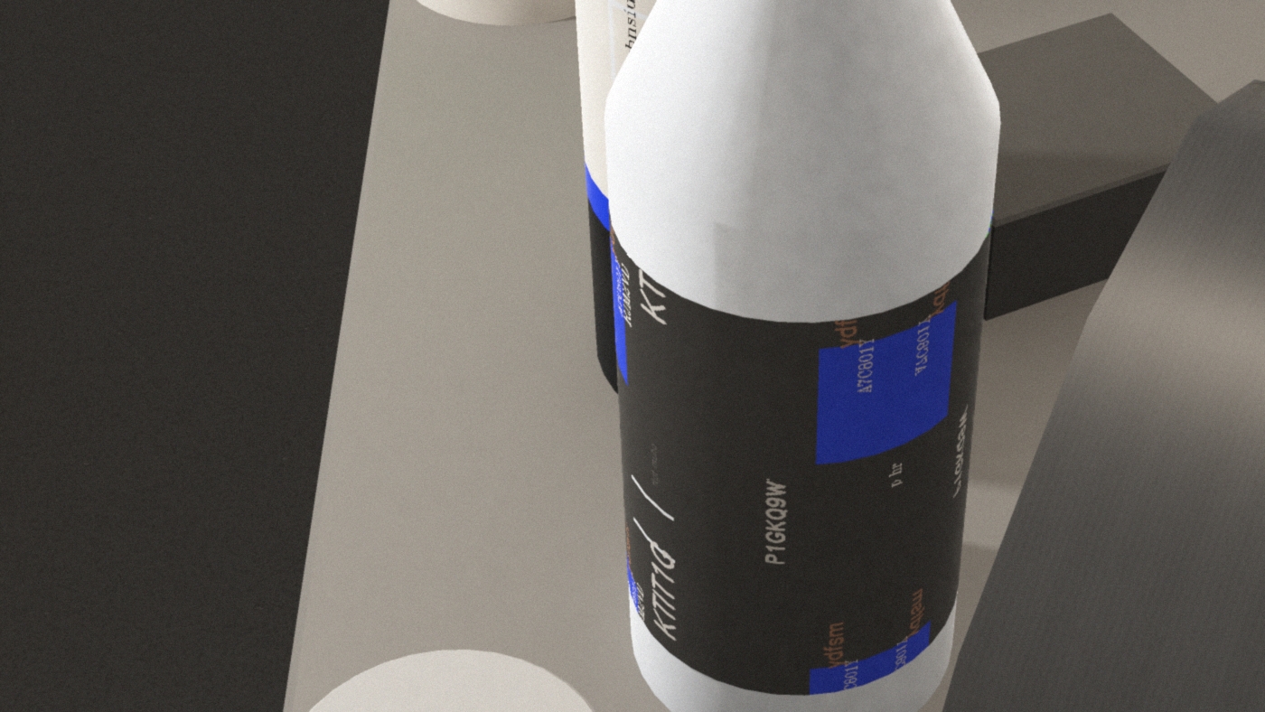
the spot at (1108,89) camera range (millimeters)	453
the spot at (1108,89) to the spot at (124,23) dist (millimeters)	1799
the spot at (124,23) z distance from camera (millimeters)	2133
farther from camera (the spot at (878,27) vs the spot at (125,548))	spot at (125,548)
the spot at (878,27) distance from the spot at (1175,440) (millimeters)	154
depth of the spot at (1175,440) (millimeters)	136
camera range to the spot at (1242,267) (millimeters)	144
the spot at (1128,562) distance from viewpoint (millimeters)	134
